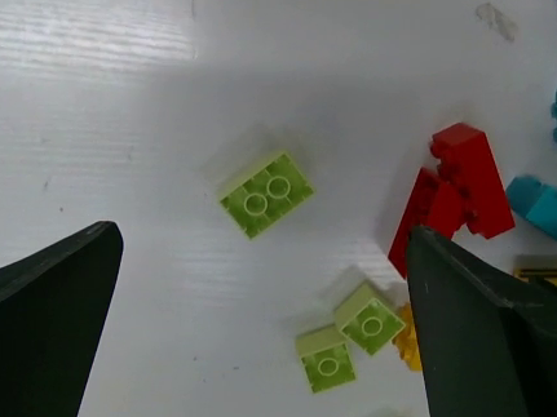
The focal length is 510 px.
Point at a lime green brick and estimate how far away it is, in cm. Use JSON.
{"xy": [268, 194], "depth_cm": 28.6}
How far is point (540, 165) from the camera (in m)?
0.32
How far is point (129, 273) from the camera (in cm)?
31.0
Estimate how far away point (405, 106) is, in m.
0.30
